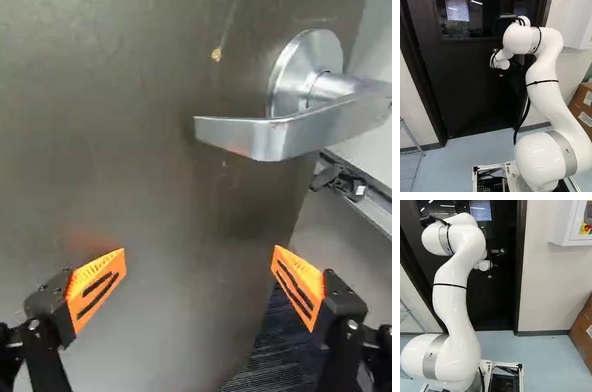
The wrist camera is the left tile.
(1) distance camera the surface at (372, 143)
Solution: Around 57.0 cm
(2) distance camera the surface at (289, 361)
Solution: Around 79.5 cm
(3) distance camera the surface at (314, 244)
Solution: Around 103.7 cm
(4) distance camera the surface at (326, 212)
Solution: Around 93.7 cm
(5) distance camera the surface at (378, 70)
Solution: Around 52.5 cm
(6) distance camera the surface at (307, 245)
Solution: Around 109.4 cm
